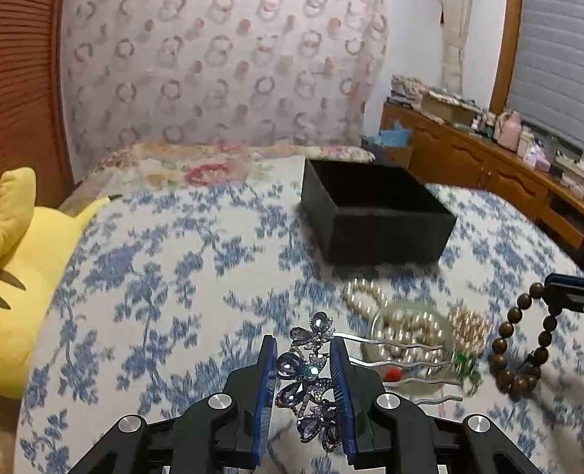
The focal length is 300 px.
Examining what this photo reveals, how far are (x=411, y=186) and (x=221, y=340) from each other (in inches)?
10.78

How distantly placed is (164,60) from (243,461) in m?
2.169

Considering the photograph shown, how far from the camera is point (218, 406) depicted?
7.1 cm

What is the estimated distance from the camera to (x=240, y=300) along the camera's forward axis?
22.6 cm

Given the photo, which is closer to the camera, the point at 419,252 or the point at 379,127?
the point at 419,252

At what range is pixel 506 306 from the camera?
24.0 cm

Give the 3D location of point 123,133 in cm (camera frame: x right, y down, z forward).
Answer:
(-118.2, -76.0, 179.1)

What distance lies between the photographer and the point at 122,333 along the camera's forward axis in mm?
187

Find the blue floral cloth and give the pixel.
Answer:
(169, 289)

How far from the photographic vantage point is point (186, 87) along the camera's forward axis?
177.1 cm

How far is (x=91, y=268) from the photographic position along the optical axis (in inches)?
9.45

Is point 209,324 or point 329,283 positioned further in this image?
point 329,283

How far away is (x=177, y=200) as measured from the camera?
13.86 inches

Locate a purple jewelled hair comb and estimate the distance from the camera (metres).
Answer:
(312, 382), 0.113 metres

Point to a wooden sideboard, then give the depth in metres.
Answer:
(500, 173), 1.272 metres

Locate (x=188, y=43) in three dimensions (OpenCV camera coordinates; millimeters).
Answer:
(-688, -1303, 1602)

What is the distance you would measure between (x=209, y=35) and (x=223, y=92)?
440 mm

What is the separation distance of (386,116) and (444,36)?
2.899 feet

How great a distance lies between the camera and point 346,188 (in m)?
0.358

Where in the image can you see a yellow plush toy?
[8, 280]

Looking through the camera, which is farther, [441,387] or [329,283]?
[329,283]
